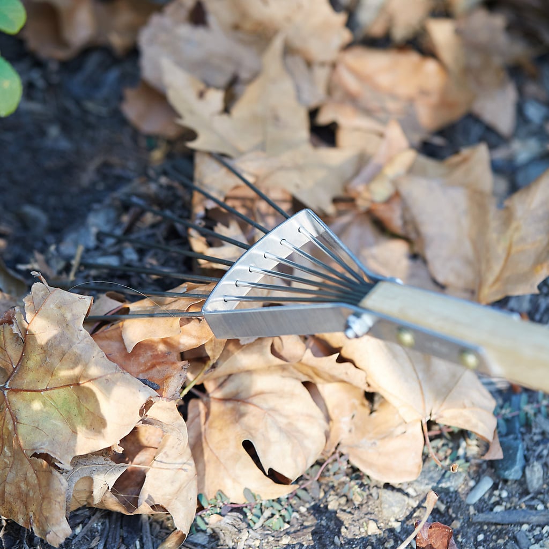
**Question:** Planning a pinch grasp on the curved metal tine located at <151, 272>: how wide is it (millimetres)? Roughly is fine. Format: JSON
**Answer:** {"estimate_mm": 3}

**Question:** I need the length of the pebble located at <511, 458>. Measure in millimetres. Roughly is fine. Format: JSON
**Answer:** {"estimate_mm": 28}

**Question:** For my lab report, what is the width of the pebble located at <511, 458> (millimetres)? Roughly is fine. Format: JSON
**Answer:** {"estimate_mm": 19}

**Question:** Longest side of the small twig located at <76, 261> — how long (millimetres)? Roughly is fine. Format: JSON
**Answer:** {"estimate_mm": 26}

